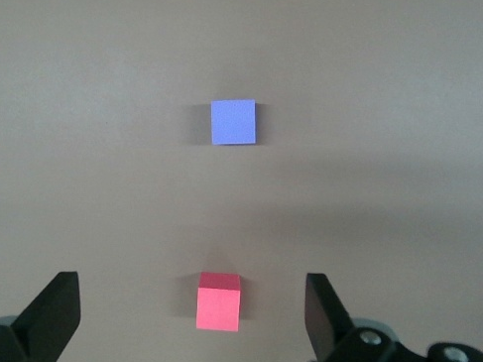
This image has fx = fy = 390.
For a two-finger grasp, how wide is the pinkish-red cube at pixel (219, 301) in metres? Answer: 0.062 meters
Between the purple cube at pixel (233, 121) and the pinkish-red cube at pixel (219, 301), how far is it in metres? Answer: 0.258 meters
